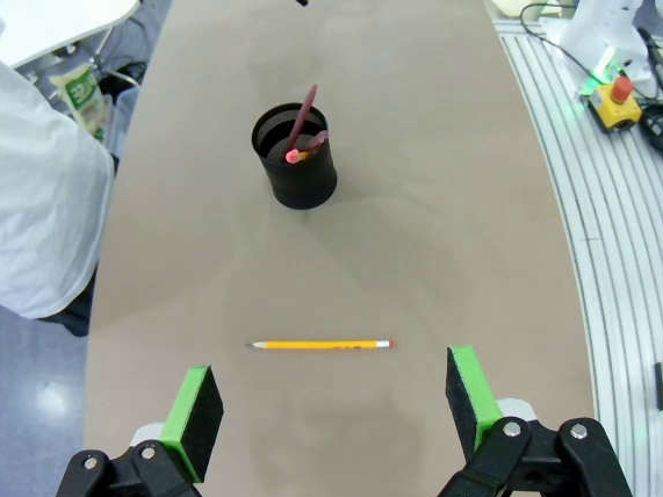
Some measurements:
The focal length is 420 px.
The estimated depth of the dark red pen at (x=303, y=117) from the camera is 395 mm.
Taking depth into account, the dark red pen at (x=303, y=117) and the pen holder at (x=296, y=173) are 65 mm apart.
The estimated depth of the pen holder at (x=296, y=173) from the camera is 437 mm.
